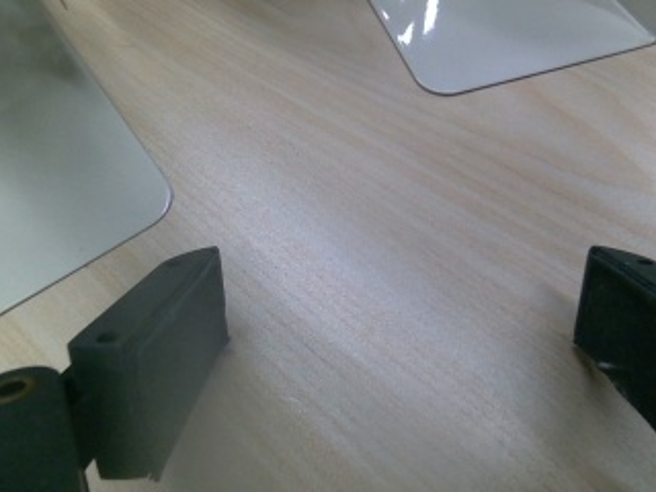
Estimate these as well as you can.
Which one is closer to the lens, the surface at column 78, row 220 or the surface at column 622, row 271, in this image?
The surface at column 622, row 271
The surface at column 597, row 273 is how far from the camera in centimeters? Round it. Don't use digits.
Eight centimetres
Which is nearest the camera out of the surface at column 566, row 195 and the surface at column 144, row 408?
The surface at column 144, row 408
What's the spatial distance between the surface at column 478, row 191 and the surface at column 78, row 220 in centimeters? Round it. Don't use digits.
Eleven centimetres
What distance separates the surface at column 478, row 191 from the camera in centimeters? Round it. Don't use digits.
Twelve centimetres
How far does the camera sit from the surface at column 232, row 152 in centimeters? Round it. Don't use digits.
Thirteen centimetres
